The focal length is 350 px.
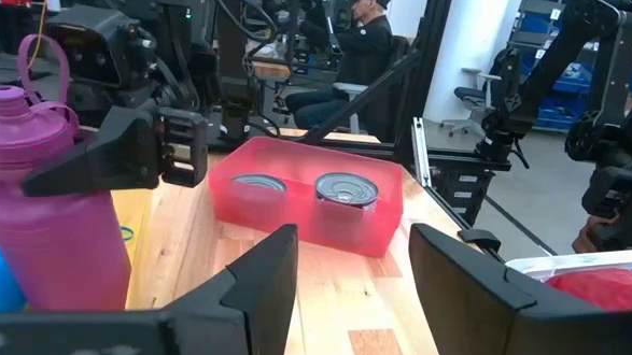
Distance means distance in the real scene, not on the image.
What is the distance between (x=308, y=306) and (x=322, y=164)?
28.7 centimetres

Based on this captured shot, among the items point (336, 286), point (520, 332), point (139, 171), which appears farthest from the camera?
point (336, 286)

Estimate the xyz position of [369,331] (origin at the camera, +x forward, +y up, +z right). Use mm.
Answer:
(333, -149, 52)

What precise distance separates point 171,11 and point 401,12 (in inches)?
154.39

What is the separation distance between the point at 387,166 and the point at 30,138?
44.9cm

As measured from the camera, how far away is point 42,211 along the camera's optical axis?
8.53 inches

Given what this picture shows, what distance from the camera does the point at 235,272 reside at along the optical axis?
72 millimetres

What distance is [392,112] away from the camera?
2.692ft

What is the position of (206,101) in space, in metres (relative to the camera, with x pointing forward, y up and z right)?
(0.402, 0.087, -0.125)

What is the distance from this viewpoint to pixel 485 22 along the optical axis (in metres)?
3.53

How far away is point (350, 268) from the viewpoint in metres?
0.42

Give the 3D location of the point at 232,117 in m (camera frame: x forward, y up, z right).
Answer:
(0.672, 0.114, -0.160)

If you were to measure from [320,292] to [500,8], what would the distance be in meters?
4.08

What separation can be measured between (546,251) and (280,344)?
2.56 metres

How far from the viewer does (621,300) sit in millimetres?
165

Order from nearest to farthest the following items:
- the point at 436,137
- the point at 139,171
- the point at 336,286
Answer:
the point at 139,171
the point at 336,286
the point at 436,137

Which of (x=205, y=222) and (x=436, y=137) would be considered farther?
(x=436, y=137)

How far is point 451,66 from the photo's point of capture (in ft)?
12.12

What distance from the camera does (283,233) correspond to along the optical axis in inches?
3.81

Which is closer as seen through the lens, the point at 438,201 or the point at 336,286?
the point at 336,286

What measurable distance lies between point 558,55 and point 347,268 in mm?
584

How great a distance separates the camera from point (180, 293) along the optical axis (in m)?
0.35

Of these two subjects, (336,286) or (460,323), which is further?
(336,286)
